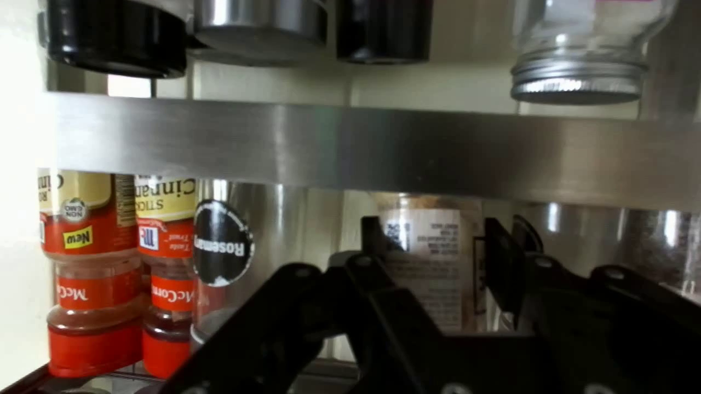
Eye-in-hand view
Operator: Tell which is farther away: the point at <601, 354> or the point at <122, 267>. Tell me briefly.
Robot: That's the point at <122, 267>.
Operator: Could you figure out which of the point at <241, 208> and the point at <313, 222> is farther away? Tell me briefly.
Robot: Farther: the point at <313, 222>
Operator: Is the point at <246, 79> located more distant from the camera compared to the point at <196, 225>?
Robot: yep
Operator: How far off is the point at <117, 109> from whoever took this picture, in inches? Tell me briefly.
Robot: Roughly 4.9 inches from the viewpoint.
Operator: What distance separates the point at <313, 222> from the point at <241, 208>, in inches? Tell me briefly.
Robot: About 2.9 inches, straight-line.
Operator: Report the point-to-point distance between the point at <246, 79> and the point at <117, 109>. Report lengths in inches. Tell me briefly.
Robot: Somewhere around 3.4 inches.
